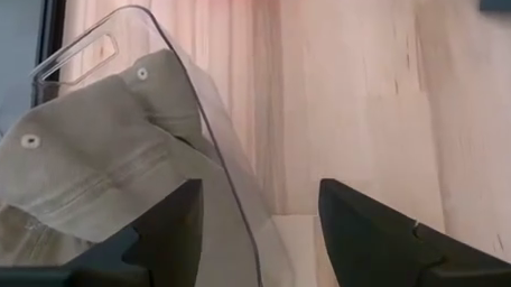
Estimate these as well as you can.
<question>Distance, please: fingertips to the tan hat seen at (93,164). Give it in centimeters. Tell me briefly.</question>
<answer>My estimate: 12.3 centimeters.</answer>
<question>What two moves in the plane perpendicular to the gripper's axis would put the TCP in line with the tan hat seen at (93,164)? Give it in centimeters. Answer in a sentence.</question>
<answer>Go 8.6 centimeters to the left and 2.8 centimeters down.</answer>
